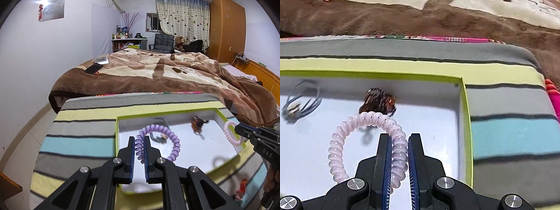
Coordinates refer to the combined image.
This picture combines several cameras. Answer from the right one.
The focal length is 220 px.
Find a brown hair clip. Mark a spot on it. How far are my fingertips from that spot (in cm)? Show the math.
Where the fingertips would meet: pixel (399, 146), depth ~ 12.9 cm
Brown hair clip: pixel (377, 100), depth ~ 22.1 cm
Ahead = object depth - fingertip depth = 22.1 - 12.9 = 9.2 cm
Right of the fingertips ~ -2.2 cm
Down from the fingertips ~ -2.2 cm
Straight-line distance = sqrt(ahead**2 + right**2 + down**2) = sqrt(9.2**2 + (-2.2)**2 + (-2.2)**2) = 9.7 cm
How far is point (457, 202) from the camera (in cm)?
6.5
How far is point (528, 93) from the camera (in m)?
0.235
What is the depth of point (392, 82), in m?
0.240
